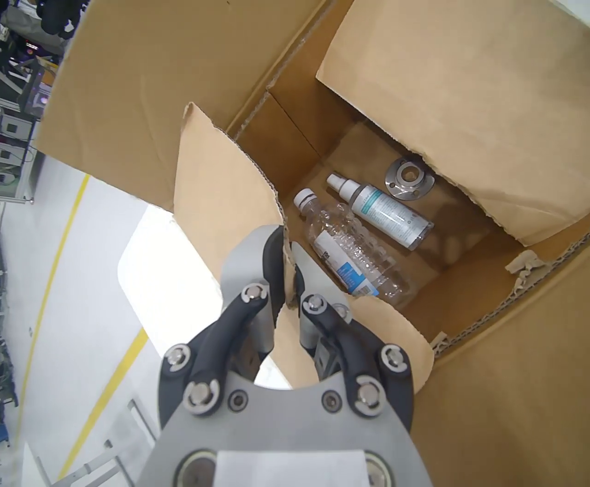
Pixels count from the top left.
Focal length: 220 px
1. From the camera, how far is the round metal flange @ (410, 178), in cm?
Measured from the camera, the round metal flange @ (410, 178) is 26.5cm away.
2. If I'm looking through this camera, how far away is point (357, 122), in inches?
The range from the camera to point (357, 122) is 11.9in.
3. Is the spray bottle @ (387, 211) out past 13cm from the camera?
Yes
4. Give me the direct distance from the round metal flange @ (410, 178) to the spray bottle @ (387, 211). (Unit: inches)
A straight line from the round metal flange @ (410, 178) to the spray bottle @ (387, 211) would be 2.2in long.
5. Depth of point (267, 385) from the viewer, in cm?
Point (267, 385) appears at a camera distance of 36.6cm.
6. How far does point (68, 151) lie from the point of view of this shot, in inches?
Point (68, 151) lies at roughly 6.3in from the camera.
